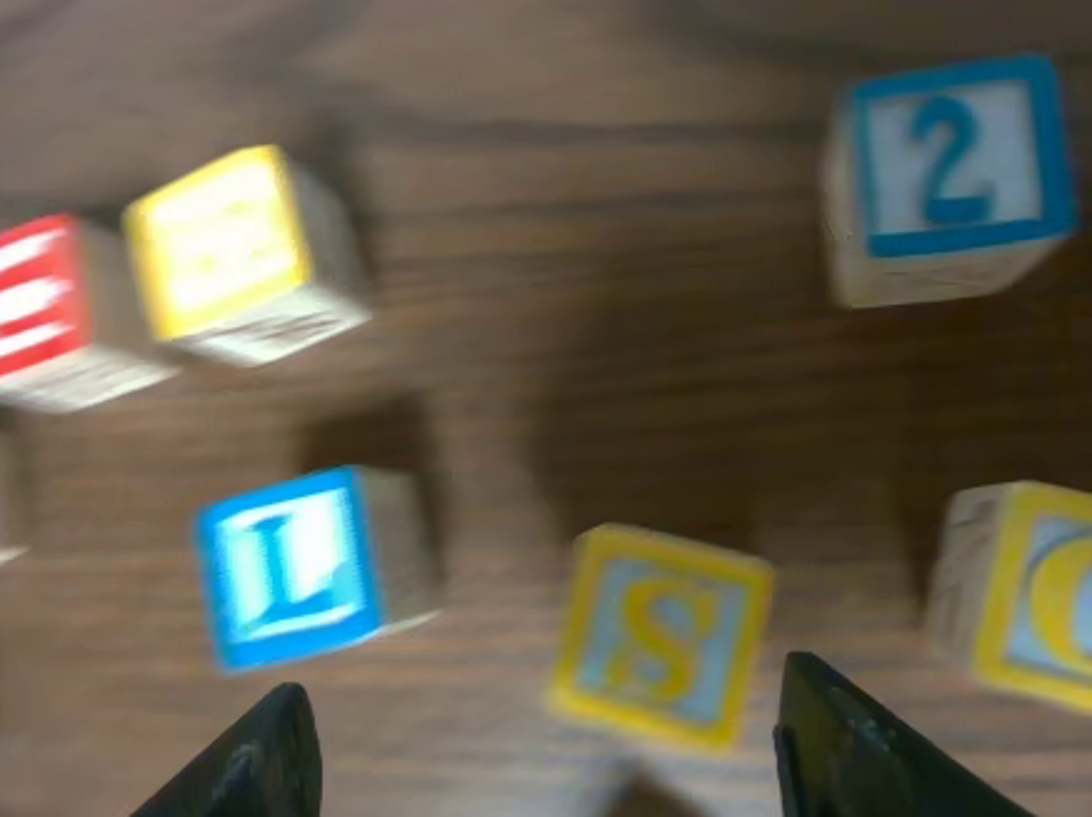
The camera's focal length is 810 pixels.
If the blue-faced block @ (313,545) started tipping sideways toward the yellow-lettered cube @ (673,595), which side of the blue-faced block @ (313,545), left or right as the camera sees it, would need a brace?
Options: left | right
right
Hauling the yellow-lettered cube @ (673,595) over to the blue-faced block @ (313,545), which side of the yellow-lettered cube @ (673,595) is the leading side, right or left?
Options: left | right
left
